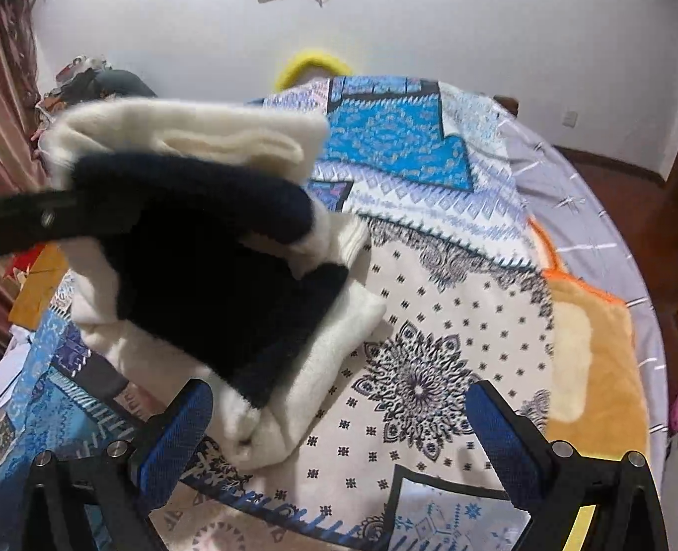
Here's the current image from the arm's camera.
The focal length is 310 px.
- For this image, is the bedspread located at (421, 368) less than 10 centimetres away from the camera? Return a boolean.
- false
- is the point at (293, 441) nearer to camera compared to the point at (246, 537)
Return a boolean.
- false
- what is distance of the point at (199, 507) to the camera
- 12.2 centimetres
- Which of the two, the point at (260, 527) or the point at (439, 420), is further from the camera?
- the point at (439, 420)
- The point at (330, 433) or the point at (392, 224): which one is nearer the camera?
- the point at (330, 433)
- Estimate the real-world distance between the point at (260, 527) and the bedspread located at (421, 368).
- 16.3 centimetres
